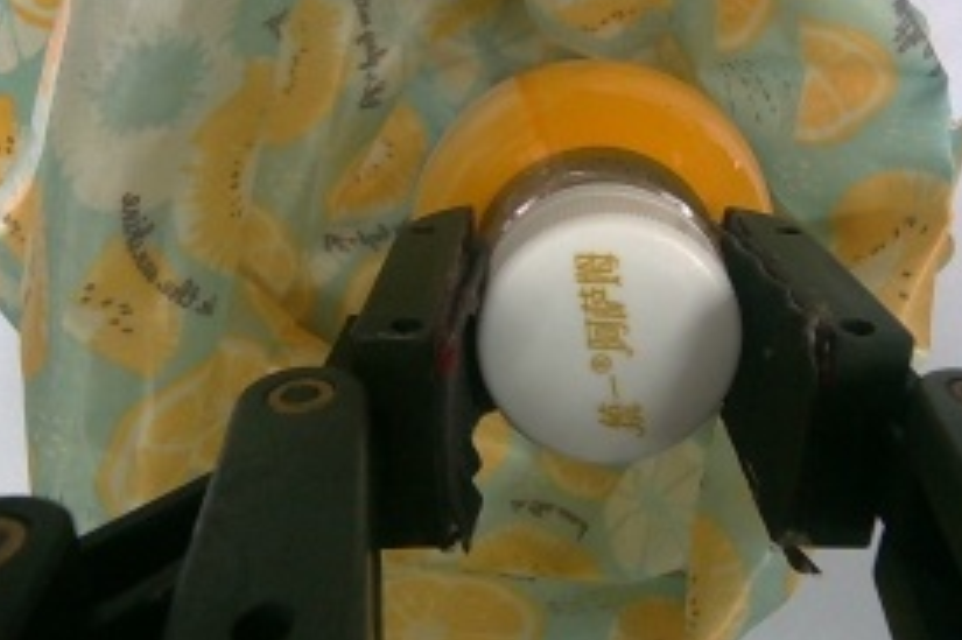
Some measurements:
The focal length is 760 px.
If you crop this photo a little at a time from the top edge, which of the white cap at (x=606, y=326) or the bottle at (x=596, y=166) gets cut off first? the bottle
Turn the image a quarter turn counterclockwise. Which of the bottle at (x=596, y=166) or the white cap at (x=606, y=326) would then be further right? the white cap
